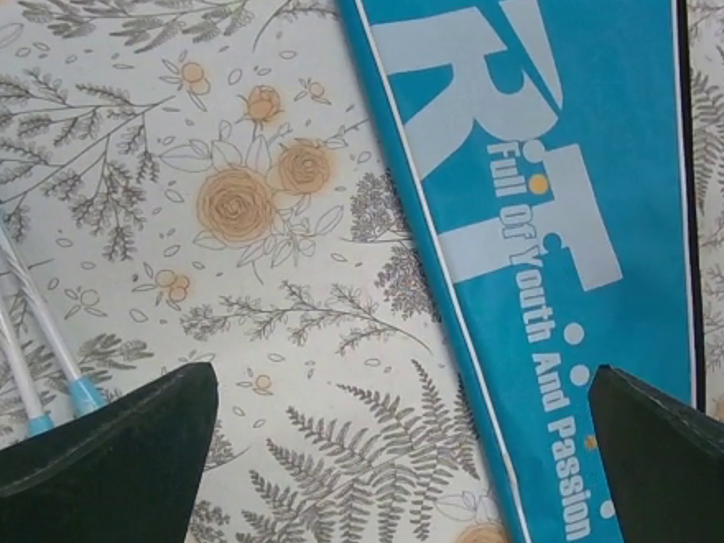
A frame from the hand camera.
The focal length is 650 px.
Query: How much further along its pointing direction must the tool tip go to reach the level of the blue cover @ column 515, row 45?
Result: I'd say 0.262 m.
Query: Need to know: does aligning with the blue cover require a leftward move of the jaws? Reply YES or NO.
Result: NO
